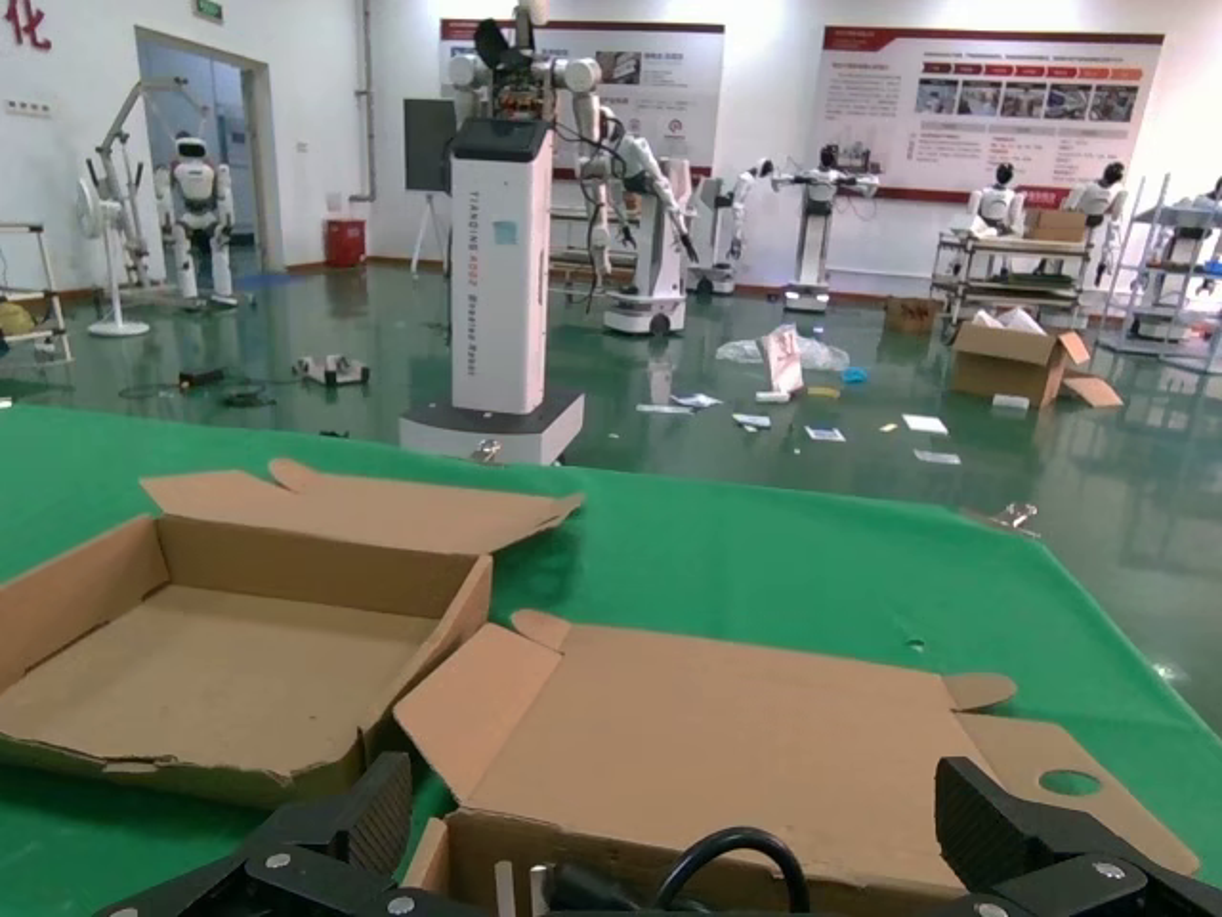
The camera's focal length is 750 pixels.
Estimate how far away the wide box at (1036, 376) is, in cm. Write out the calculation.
True size ≈ 39.9 cm
Endpoints: (1034, 406), (1041, 335)
Apparent size = √((1041 - 1034)² + (406 - 335)²) = 71 px
Depth = focal length · true size / apparent size = 750 · 39.9 / 71 = 421.5 cm
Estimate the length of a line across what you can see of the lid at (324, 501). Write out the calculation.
True size ≈ 31.2 cm
Endpoints: (142, 479), (549, 529)
Apparent size = √((549 - 142)² + (529 - 479)²) = 410 px
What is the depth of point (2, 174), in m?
4.43
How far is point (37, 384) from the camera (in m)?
3.75
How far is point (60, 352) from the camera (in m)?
4.26
